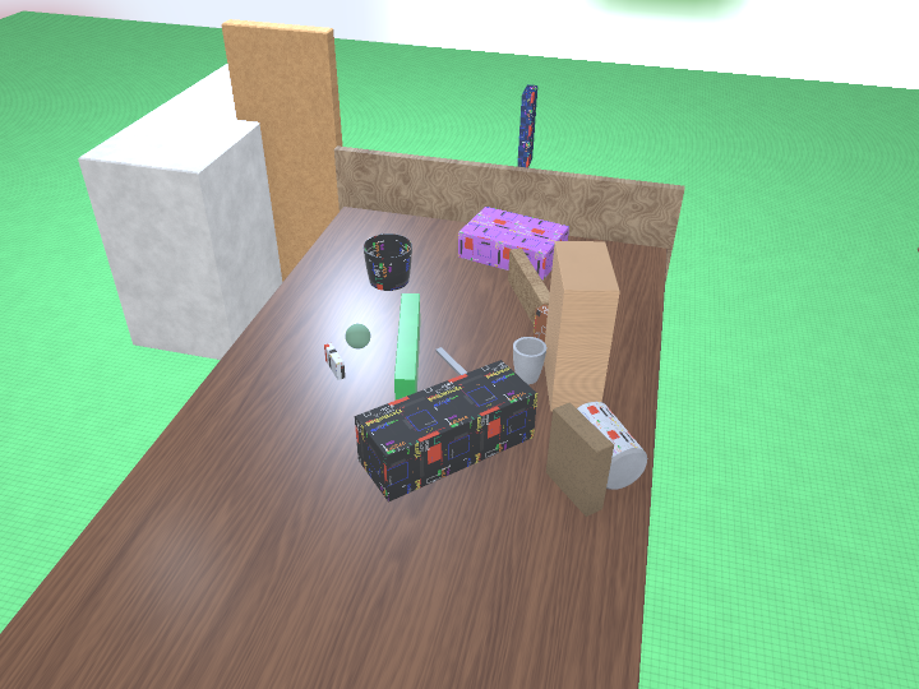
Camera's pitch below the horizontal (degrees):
37°
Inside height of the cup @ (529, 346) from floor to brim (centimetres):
6.1 cm
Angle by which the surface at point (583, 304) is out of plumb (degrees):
0°
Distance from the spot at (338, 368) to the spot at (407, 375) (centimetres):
13.7 cm
